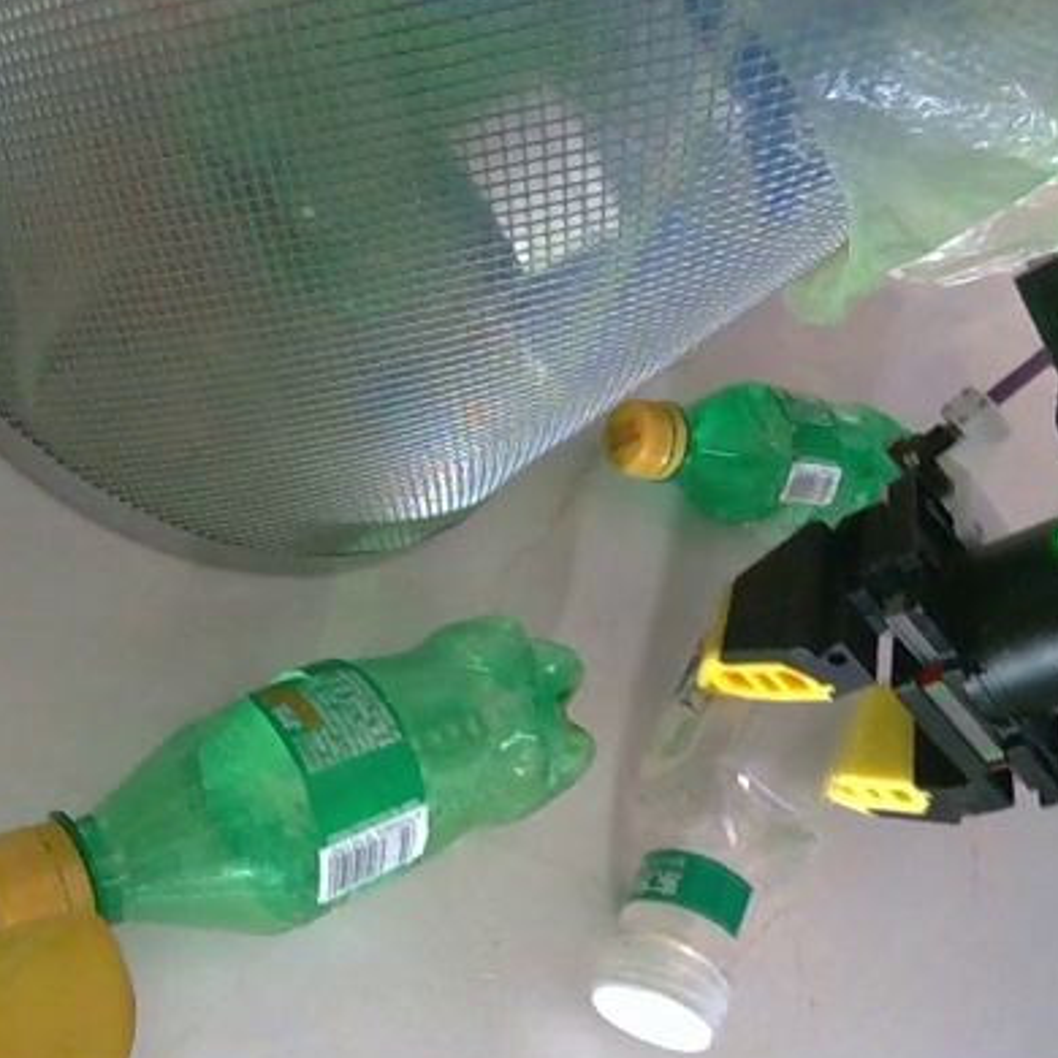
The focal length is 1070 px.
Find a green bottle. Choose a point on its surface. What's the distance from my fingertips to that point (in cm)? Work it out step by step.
Where the fingertips would meet: at (659, 968), depth: about 9.4 cm
Green bottle: at (335, 777), depth: about 25.4 cm
Forward = object depth - fingertip depth = 25.4 - 9.4 = 16.0 cm
Right of the fingertips: about -7.5 cm
Down from the fingertips: about 1.4 cm
Straight-line distance = sqrt(forward^2 + right^2 + down^2) = sqrt(16.0^2 + (-7.5)^2 + 1.4^2) = 17.7 cm
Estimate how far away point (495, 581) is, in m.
0.386
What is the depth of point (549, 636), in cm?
39.1
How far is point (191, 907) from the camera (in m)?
0.244
